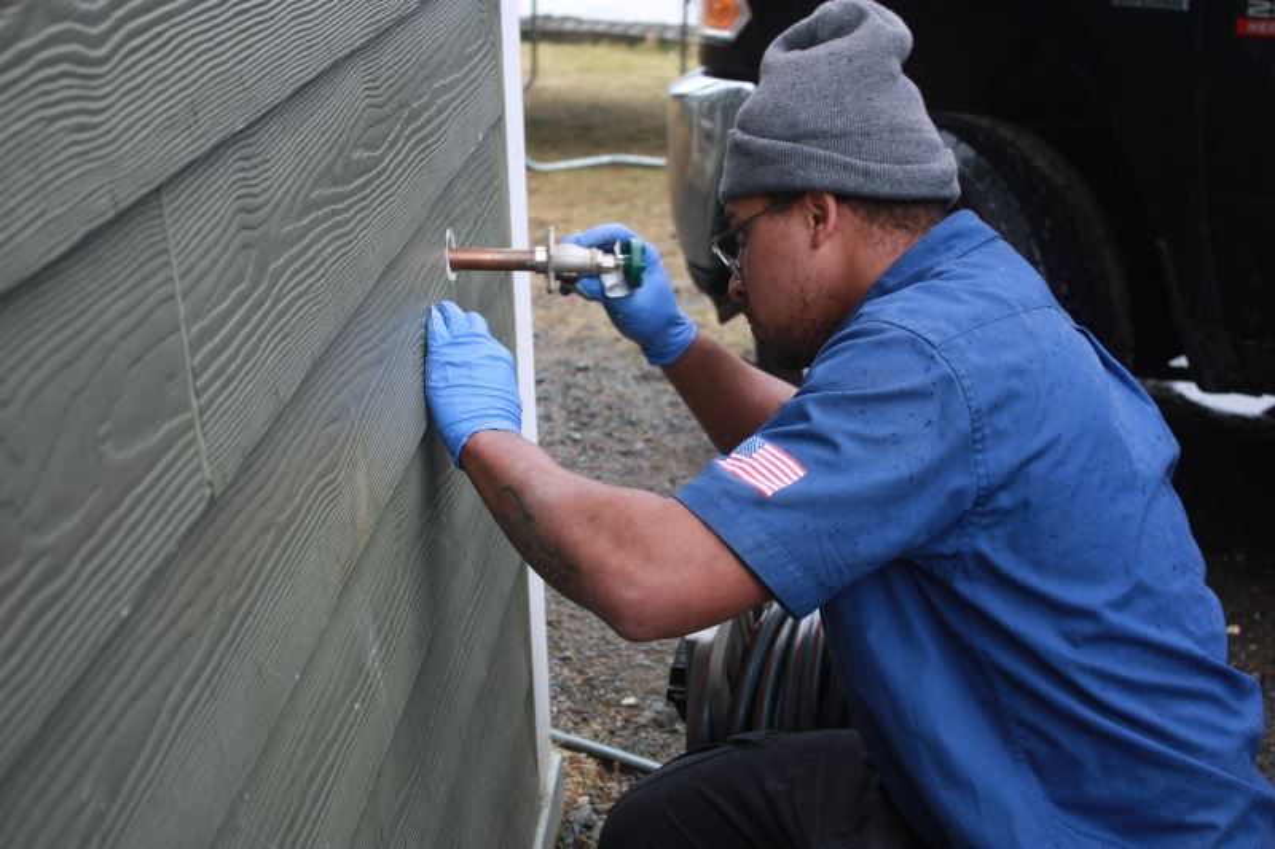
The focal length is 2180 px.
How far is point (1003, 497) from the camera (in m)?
1.886
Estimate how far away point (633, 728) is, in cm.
307.0
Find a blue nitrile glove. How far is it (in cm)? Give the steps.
Position in the image: (467, 378)
Edges: (450, 301), (459, 465)
Span in the image = sqrt((459 - 450)^2 + (465 - 301)^2) = 164 px
Actual span: about 15.0 cm
Depth = focal length * actual span / span in the image = 2180 * 15.0 / 164 = 199.4 cm
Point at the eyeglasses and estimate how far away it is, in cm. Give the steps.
Position in the image: (735, 241)
Edges: (721, 260), (780, 198)
Span in the image = sqrt((780 - 721)^2 + (260 - 198)^2) = 86 px
Actual span: about 8.5 cm
Depth = focal length * actual span / span in the image = 2180 * 8.5 / 86 = 215.5 cm
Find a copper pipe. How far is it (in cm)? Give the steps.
Position in the image: (490, 258)
Edges: (448, 258), (534, 260)
Span in the image = sqrt((534 - 448)^2 + (260 - 258)^2) = 86 px
Actual span: about 8.0 cm
Depth = focal length * actual span / span in the image = 2180 * 8.0 / 86 = 202.8 cm
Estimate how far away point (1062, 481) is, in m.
1.899
